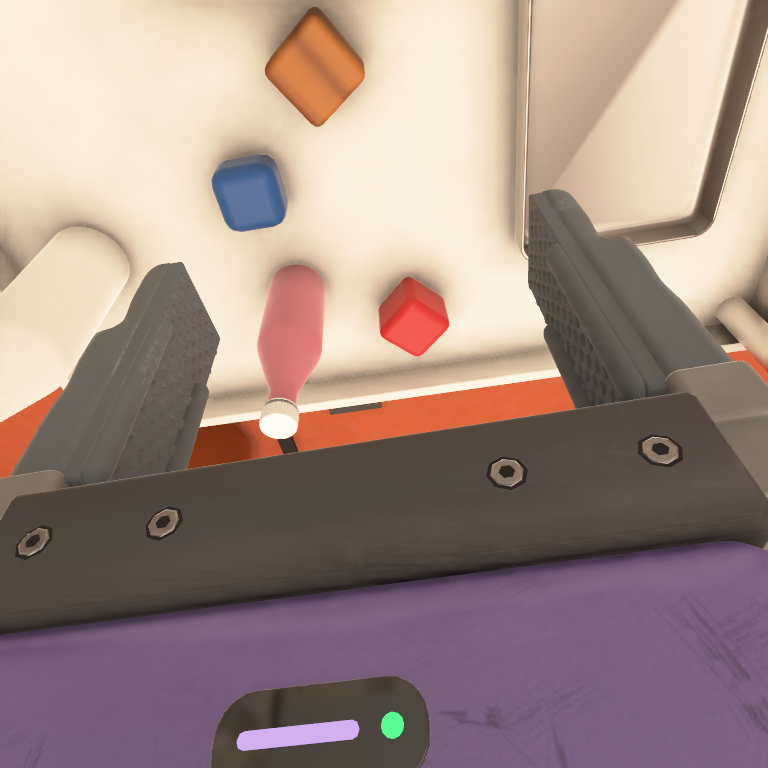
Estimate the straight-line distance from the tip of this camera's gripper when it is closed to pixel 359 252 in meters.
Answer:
0.33

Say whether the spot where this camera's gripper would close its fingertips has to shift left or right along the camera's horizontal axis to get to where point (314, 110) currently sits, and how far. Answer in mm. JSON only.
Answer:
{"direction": "left", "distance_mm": 40}

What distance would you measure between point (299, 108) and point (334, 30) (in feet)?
0.17

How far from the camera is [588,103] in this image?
0.39m

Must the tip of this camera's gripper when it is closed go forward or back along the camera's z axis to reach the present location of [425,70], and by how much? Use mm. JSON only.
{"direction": "forward", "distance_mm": 225}

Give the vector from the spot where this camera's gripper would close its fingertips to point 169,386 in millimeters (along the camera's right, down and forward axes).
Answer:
(-45, 33, -24)

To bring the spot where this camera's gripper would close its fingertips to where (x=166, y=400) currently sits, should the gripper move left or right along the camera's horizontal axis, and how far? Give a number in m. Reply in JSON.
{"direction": "left", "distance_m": 0.044}

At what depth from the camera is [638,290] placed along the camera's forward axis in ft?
0.32

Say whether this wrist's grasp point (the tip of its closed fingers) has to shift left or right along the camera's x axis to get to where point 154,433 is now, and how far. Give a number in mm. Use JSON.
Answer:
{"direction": "left", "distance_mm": 44}

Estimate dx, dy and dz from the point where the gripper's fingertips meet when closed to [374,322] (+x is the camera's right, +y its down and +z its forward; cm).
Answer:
(-0.3, -2.9, 36.9)

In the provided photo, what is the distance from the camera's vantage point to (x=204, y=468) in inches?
2.83

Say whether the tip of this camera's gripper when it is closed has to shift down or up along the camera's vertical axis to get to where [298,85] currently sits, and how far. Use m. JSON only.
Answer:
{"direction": "up", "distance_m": 0.164}

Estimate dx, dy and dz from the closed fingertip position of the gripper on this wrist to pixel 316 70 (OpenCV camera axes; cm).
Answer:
(-3.7, -17.1, 18.7)

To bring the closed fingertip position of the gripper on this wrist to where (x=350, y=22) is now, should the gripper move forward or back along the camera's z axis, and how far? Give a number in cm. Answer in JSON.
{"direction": "forward", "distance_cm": 20.4}

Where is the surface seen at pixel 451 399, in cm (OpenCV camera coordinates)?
(21.9, 5.0, 169.4)

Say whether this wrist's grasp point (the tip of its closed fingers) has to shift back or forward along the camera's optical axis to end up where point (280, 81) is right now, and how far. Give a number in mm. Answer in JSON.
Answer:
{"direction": "forward", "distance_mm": 190}

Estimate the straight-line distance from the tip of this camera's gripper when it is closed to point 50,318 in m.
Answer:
0.30

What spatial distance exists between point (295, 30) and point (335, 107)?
0.05 metres

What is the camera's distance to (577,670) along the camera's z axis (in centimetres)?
4.5

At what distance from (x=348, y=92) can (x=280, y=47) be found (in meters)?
0.05
